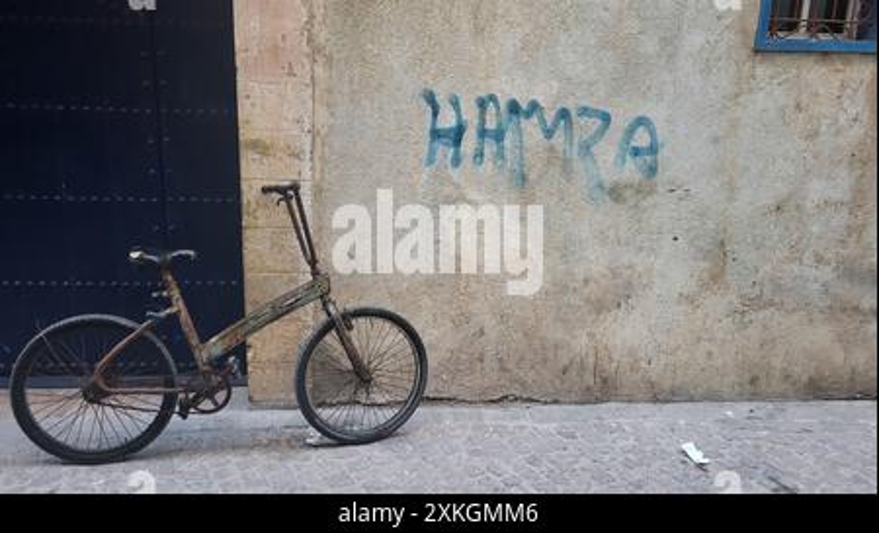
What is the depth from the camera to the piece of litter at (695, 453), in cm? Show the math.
Edges: (683, 443), (705, 465)
Actual size parallel to the image plane ≈ 17.2 cm
Apparent size = √((705 − 683)² + (465 − 443)²) = 31 px
Focal length ≈ 660 px
Depth = focal length × actual size / apparent size = 660 × 17.2 / 31 = 366.2 cm
